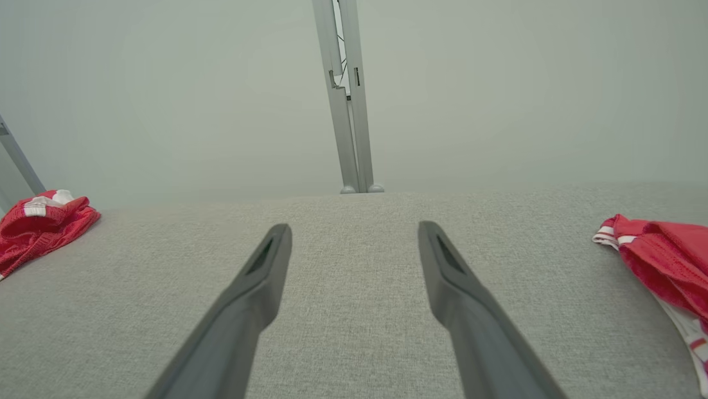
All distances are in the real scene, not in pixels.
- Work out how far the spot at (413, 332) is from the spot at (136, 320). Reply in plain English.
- The spot at (413, 332) and the spot at (136, 320) sit about 24.3 cm from each other.
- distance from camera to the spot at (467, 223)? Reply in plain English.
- The distance between the lens and the spot at (467, 223) is 34.6 cm.
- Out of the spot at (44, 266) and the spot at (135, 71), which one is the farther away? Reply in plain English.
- Between the spot at (44, 266) and the spot at (135, 71), the greater distance from the camera belongs to the spot at (135, 71).
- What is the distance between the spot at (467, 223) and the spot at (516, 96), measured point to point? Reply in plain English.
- The 3D distance between the spot at (467, 223) and the spot at (516, 96) comes to 40.4 cm.
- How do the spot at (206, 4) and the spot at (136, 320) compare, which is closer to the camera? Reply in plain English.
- Of the spot at (206, 4) and the spot at (136, 320), the camera is closer to the spot at (136, 320).
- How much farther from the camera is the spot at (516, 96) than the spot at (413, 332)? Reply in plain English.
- Compared with the spot at (413, 332), the spot at (516, 96) is farther from the lens by 39.1 cm.
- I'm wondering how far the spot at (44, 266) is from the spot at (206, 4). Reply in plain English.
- In the real scene, the spot at (206, 4) and the spot at (44, 266) are separated by 54.8 cm, point to point.
